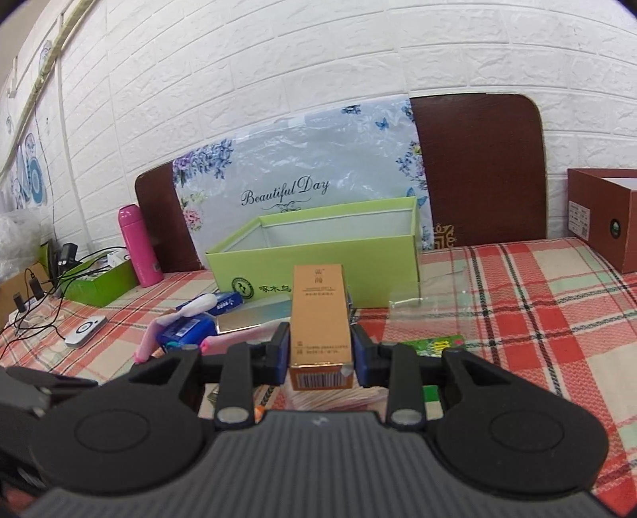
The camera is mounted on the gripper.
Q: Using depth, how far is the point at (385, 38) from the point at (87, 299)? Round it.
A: 83 cm
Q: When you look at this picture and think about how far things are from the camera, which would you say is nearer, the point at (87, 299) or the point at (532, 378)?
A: the point at (532, 378)
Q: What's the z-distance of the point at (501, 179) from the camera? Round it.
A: 38 cm
